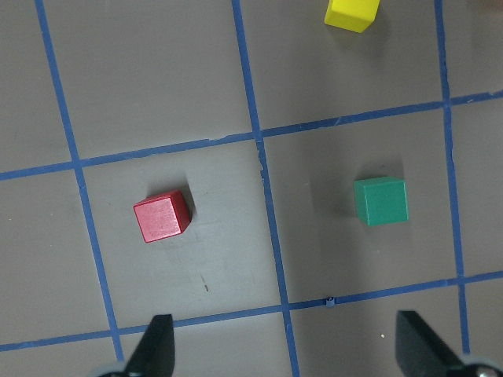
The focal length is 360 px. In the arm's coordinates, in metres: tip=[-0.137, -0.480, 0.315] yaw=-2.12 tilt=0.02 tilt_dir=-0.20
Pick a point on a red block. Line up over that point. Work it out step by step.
Red block: pixel (163, 215)
Where the gripper would land: (266, 209)
Offset right in the picture ~ -0.125 m
Offset up in the picture ~ 0.002 m
Picture right, in the arm's axes = (cos(yaw), sin(yaw)) = (cos(-2.12), sin(-2.12)) = (-0.522, -0.853)
Picture up, in the arm's axes = (-sin(yaw), cos(yaw)) = (0.853, -0.522)
Move = offset right * picture right + offset up * picture up = -0.125 * (-0.522, -0.853) + 0.002 * (0.853, -0.522) = (0.067, 0.106) m
Goal = tip + move = (-0.137, -0.480) + (0.067, 0.106) = (-0.070, -0.374) m
Distance to move = sqrt(0.067**2 + 0.106**2) = 0.125 m
Lined up already (within 0.02 m)? 0.125 >= 0.02, so no
